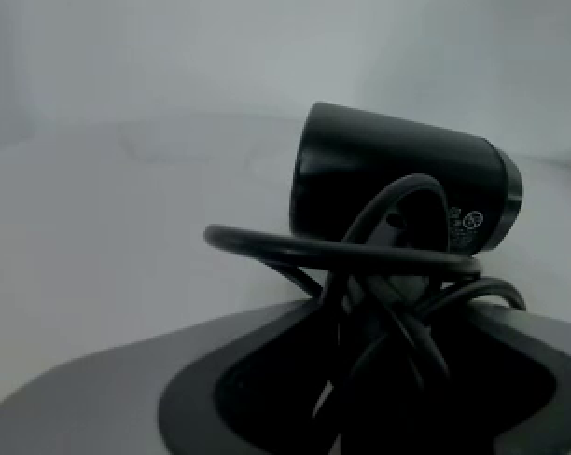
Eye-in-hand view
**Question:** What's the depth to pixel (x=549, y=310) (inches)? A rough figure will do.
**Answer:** 5

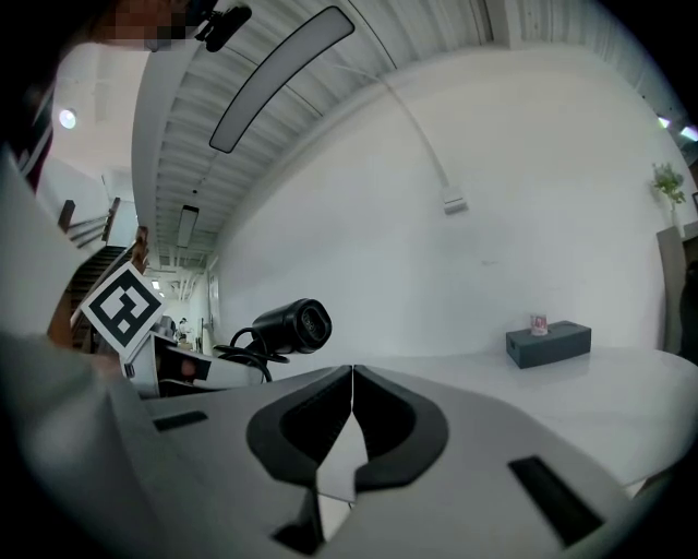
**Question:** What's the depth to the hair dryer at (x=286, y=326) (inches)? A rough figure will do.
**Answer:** 7

